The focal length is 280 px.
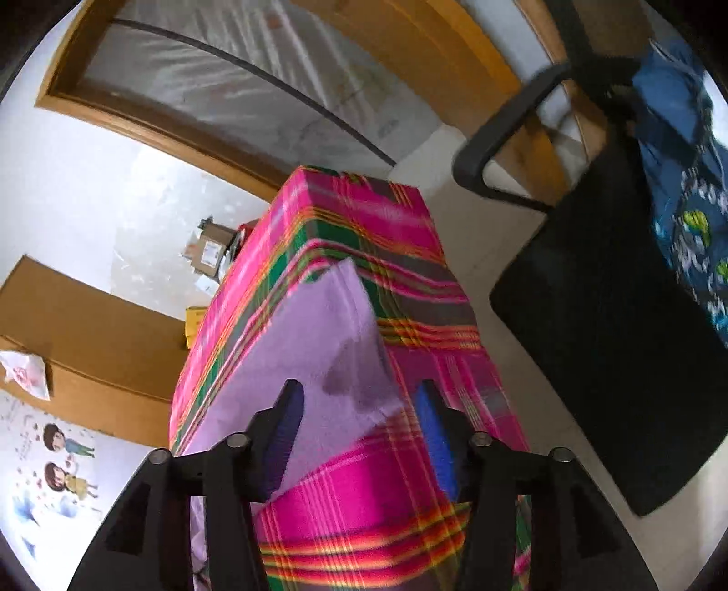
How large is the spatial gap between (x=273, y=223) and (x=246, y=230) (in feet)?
2.929

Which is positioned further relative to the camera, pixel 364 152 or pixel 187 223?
pixel 364 152

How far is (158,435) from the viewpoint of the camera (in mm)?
1234

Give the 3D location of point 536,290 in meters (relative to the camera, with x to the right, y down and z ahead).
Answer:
(0.253, -0.032, 0.353)

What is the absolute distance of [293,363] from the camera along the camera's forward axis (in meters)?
0.185

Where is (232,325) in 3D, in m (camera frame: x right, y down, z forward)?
(-0.171, 0.018, 0.341)

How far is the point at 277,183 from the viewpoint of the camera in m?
1.179

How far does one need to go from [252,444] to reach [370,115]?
5.036ft

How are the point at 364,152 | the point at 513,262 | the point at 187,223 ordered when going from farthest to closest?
the point at 364,152, the point at 187,223, the point at 513,262

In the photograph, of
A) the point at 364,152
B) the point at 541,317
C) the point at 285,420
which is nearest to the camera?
the point at 285,420

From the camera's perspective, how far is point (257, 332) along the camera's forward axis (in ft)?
0.846

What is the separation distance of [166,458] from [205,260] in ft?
4.215

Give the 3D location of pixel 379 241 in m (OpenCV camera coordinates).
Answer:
(0.018, -0.079, 0.308)

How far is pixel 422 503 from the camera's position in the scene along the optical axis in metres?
0.107

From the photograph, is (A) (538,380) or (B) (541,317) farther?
(A) (538,380)

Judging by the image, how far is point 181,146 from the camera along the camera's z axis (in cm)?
82.2

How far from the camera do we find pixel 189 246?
1107 millimetres

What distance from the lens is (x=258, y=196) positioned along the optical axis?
3.652 ft

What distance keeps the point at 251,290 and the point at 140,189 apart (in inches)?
45.57

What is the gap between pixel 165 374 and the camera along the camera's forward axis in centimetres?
121.6

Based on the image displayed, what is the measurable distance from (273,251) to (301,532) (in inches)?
10.71

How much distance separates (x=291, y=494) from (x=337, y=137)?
150.1 cm

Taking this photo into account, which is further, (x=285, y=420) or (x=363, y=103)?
(x=363, y=103)
